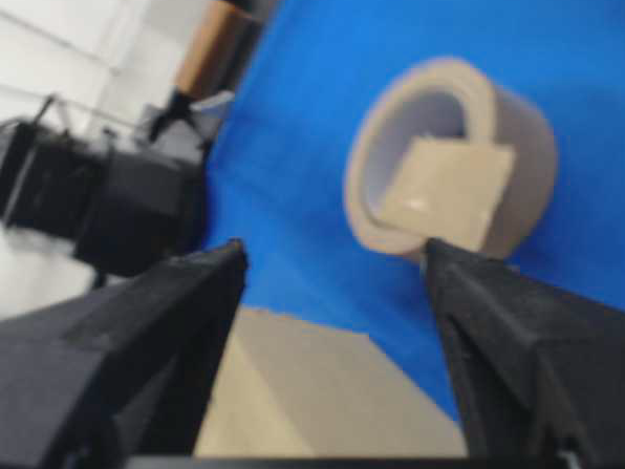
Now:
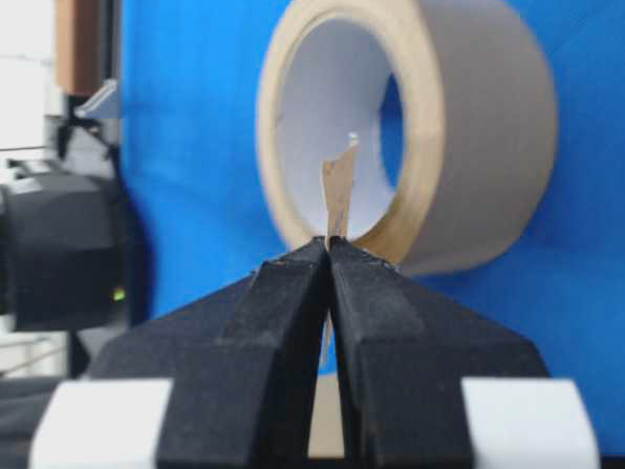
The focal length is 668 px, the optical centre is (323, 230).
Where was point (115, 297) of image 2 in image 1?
[162, 256]
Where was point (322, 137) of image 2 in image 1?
[397, 166]
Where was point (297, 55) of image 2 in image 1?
[404, 105]
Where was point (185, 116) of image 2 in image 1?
[280, 135]
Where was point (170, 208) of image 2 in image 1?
[239, 200]
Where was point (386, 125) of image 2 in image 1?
hidden
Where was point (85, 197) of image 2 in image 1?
[170, 172]
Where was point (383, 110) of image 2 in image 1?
hidden
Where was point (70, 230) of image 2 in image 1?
[150, 191]
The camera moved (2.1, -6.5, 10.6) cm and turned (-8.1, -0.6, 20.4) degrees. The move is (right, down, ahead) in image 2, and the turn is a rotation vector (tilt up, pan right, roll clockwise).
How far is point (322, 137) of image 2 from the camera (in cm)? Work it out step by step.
In image 1: (397, 166)
Lens distortion: small
Corrected for the turn = (397, 166) rotated by (8.1, 0.6, -20.4) degrees = (361, 47)
Shift in y = 47 - 137 = -90 px
Pixels from centre = 47 - 230 = -183 px
Depth = (focal length × move down - pixels from centre × move ahead) / shift = (668 × (-6.5) - (-183) × 10.6) / (-90) = (-4342 - (-1939.8)) / (-90) = -2402.2 / (-90) = 26.7 cm
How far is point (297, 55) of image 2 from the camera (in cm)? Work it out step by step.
In image 1: (404, 105)
Lens distortion: small
Corrected for the turn = (404, 105) rotated by (8.1, 0.6, -20.4) degrees = (347, -17)
Shift in y = -17 - 55 = -72 px
Pixels from centre = -17 - 230 = -247 px
Depth = (focal length × move down - pixels from centre × move ahead) / shift = (668 × (-6.5) - (-247) × 10.6) / (-72) = (-4342 - (-2618.2)) / (-72) = -1723.8 / (-72) = 23.9 cm
